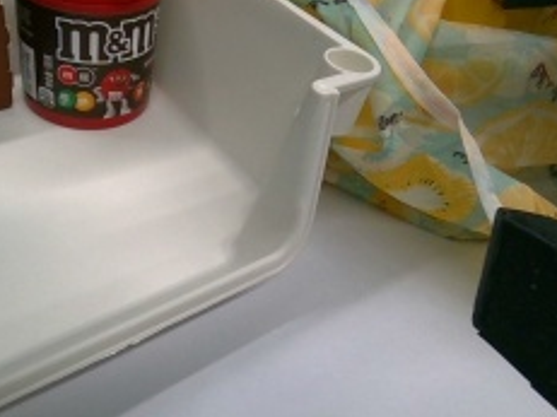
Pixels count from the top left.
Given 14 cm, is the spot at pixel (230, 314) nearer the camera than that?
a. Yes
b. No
b
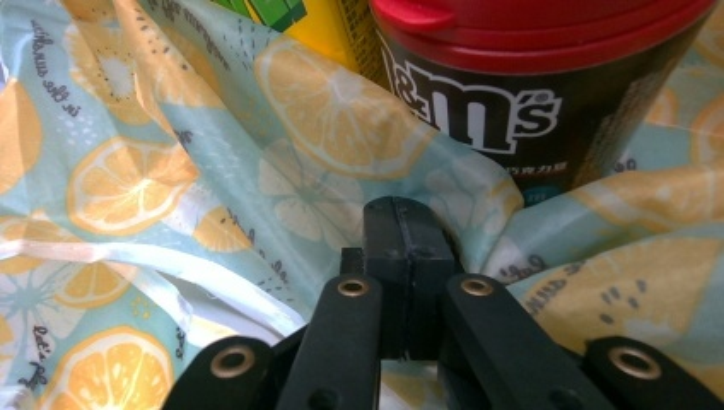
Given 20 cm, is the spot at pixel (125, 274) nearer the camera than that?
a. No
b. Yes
b
